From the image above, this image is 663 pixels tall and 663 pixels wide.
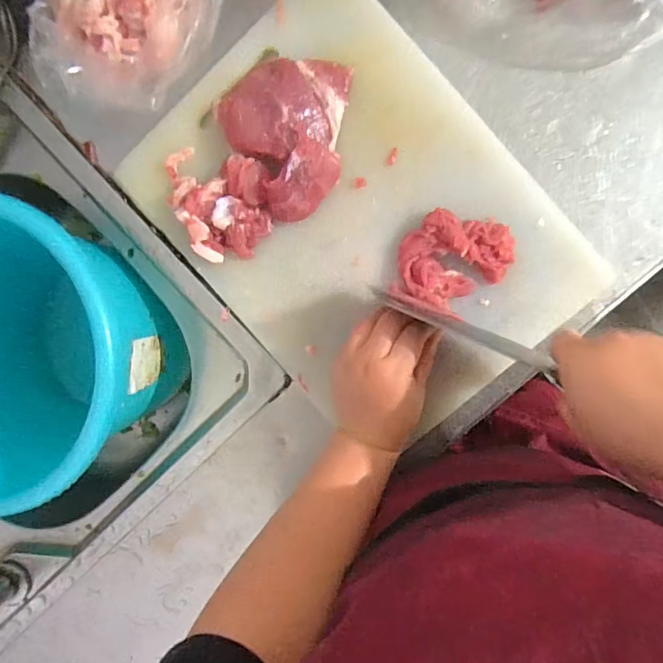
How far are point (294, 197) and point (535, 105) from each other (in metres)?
0.230

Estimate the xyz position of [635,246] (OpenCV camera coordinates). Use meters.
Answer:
(0.269, -0.075, 0.425)

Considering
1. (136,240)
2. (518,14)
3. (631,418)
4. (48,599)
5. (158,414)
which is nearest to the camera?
(631,418)

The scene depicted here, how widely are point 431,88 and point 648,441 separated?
32.0 centimetres

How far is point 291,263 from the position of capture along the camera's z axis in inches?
17.49

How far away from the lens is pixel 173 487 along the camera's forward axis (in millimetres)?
489

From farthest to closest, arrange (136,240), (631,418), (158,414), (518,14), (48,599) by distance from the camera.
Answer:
(158,414)
(48,599)
(136,240)
(518,14)
(631,418)

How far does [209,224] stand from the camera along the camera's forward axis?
0.434 m

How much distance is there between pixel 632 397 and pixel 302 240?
28.4 centimetres

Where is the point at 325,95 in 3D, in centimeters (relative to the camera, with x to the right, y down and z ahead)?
(-0.5, -20.4, 41.5)

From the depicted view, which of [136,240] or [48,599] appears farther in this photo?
[48,599]

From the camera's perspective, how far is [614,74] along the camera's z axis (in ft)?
1.364

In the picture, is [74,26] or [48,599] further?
[48,599]

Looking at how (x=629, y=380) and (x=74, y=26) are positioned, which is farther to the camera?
(x=74, y=26)

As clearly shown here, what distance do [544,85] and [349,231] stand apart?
21.3cm

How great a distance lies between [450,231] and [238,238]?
0.188m

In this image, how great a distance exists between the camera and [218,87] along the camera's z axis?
1.470 ft

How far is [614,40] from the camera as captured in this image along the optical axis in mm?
396

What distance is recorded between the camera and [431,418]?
1.465ft

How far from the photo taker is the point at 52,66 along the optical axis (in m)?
0.386

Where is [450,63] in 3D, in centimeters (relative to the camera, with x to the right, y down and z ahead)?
(10.5, -23.6, 42.4)

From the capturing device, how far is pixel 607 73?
16.38 inches

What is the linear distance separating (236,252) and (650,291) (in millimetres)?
893
